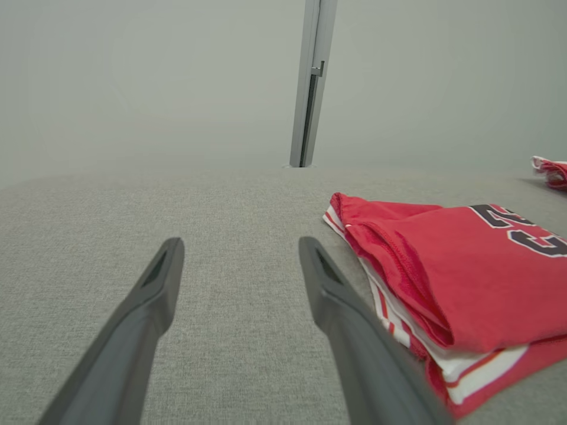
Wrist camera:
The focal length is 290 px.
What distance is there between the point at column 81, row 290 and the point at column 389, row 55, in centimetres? 79.7
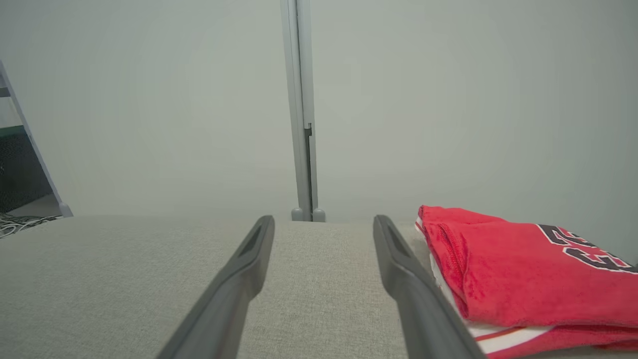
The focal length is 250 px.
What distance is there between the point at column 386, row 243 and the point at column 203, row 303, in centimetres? 6.1
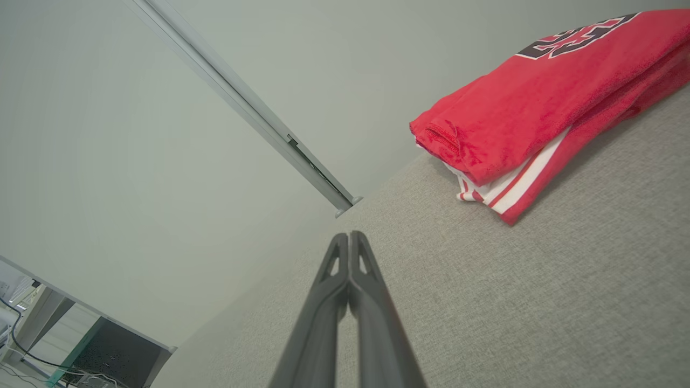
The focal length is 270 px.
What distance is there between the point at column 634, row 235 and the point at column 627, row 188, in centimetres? 3.9
